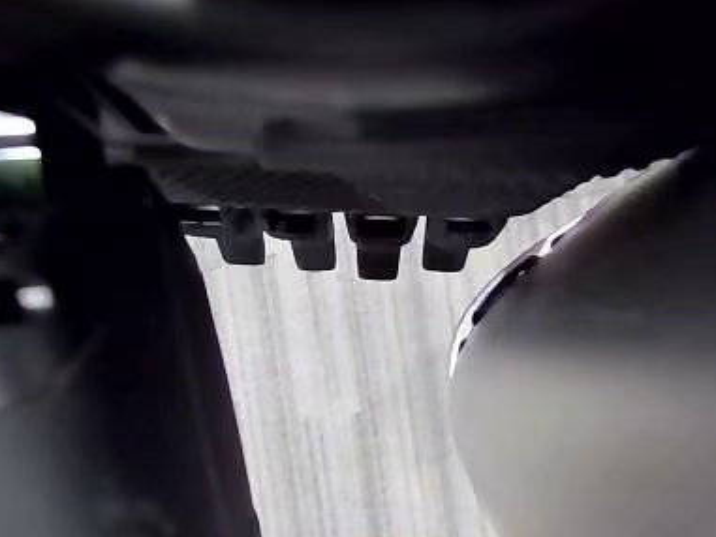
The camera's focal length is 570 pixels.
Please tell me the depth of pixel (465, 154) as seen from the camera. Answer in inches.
2.5 in.
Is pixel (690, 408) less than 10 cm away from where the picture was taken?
Yes.
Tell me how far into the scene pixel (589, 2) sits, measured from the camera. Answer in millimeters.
48 mm.
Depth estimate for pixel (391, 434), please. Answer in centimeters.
71.0 cm.
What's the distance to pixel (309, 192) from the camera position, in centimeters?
7.7 cm.
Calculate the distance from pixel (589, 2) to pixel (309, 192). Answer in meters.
0.040 m.
